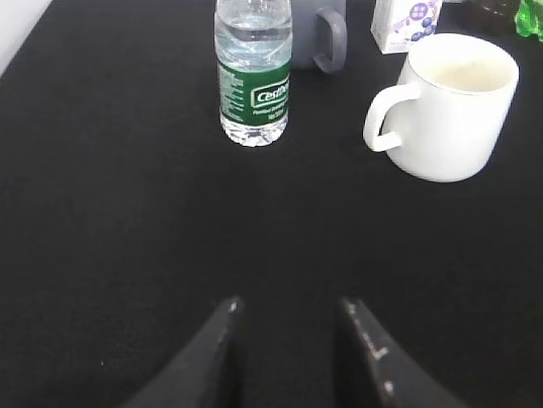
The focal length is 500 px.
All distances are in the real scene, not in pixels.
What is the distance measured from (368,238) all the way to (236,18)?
18.1 cm

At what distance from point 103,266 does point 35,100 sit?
207 millimetres

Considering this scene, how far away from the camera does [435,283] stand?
13.23 inches

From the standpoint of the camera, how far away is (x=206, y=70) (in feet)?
1.642

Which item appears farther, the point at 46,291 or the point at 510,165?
the point at 510,165

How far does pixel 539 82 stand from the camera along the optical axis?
1.656 feet

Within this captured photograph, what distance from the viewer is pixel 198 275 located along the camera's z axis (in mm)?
336

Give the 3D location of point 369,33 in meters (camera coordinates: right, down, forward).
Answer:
(0.111, -0.192, 0.562)

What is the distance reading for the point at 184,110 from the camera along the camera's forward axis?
17.94 inches

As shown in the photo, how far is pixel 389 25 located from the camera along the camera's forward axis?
513 mm

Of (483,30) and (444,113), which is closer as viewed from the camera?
(444,113)

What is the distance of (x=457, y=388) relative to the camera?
28.9 centimetres

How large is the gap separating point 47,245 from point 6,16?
1.101ft

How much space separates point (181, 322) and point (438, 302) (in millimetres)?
166

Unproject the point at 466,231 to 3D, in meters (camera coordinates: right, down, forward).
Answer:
(0.145, 0.020, 0.368)

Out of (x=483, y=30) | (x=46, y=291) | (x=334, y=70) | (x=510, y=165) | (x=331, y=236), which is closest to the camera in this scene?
(x=46, y=291)

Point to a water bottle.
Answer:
[252,61]

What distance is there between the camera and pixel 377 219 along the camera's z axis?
1.226ft
